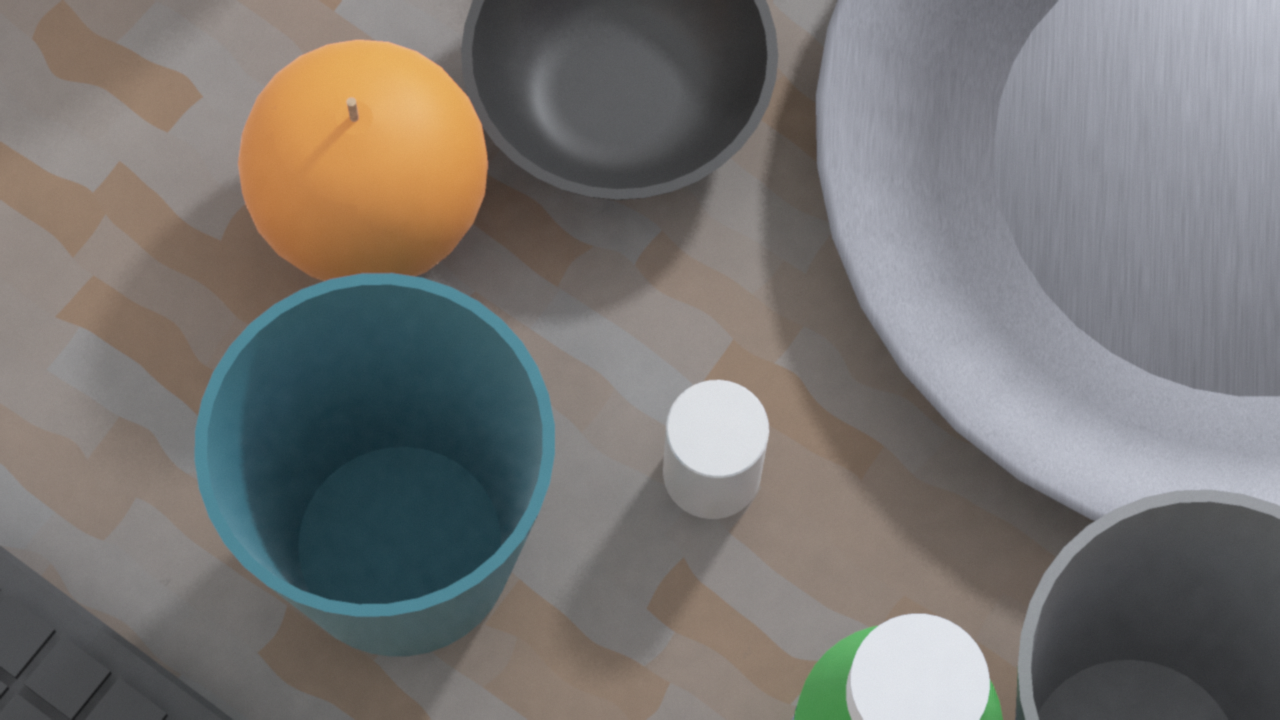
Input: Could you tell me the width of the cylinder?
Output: The true width of the cylinder is 2.6 cm.
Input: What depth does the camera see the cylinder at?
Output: The distance between the lens and the cylinder is 75.3 cm.
